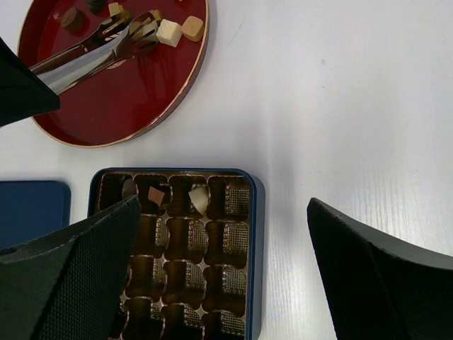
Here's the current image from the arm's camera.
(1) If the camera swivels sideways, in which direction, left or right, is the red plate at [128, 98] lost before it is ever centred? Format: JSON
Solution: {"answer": "right"}
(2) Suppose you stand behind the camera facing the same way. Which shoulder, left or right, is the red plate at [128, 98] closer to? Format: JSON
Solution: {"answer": "left"}
